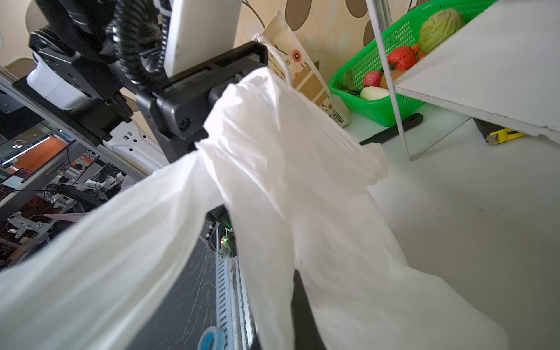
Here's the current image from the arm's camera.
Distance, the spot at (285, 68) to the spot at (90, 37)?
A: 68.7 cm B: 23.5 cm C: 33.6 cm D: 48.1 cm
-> C
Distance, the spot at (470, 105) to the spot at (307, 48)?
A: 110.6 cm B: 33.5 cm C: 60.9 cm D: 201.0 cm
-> C
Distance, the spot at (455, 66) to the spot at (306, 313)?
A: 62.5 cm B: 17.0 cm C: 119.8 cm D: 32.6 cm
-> D
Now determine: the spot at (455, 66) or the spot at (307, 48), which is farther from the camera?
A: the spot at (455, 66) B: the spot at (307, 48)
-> B
